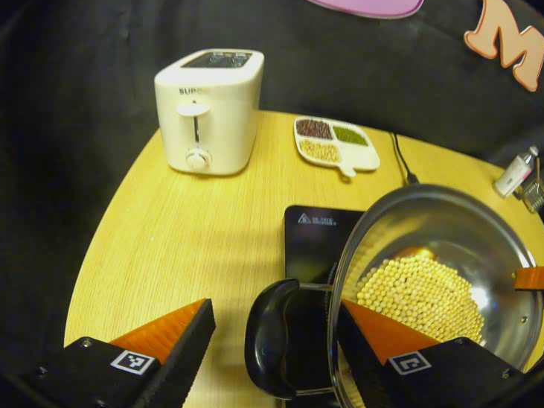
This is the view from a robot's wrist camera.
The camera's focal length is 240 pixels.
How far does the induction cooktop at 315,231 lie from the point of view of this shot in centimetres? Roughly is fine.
Close to 24cm.
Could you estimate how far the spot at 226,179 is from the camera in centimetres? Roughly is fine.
It's roughly 33cm from the lens.
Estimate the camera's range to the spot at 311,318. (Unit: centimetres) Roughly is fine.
Close to 18cm.
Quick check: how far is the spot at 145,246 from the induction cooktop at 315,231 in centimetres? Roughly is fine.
About 19cm apart.
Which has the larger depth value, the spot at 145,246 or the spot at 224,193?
The spot at 224,193 sits farther back.
